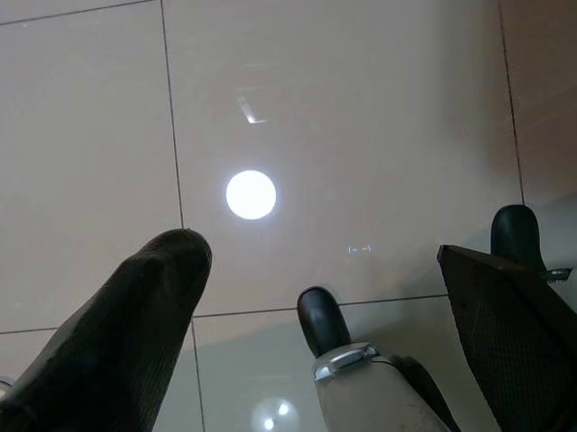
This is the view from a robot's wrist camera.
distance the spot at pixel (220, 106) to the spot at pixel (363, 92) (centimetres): 24
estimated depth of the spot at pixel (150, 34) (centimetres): 64
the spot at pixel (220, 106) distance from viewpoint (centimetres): 63
